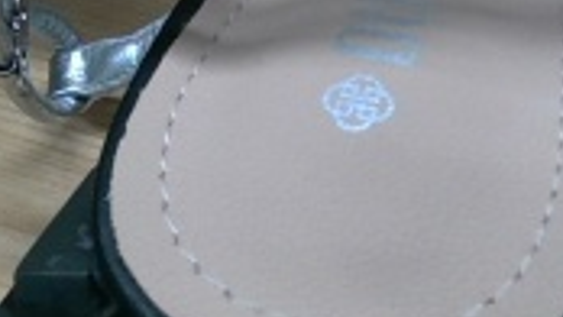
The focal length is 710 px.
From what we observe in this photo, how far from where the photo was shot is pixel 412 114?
63 mm

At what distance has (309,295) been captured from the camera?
54 millimetres

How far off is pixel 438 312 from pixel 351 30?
31mm

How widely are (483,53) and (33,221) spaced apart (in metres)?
0.089

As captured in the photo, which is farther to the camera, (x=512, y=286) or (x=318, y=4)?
(x=318, y=4)

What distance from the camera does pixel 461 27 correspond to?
70 millimetres

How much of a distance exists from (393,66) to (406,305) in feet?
0.080

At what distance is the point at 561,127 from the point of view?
0.063 meters

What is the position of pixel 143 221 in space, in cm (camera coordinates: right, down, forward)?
(-1.1, 0.5, 5.8)

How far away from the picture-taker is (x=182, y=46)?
2.78 inches

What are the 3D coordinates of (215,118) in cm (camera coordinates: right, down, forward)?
(-0.6, -0.4, 6.5)

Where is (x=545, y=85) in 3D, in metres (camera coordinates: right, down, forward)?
(0.025, -0.007, 0.066)

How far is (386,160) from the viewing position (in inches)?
2.39

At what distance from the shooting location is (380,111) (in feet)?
0.209

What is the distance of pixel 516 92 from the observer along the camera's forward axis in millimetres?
65

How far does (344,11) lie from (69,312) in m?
0.040

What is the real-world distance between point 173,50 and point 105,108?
0.069m

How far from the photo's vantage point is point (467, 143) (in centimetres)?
6.1

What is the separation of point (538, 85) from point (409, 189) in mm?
18
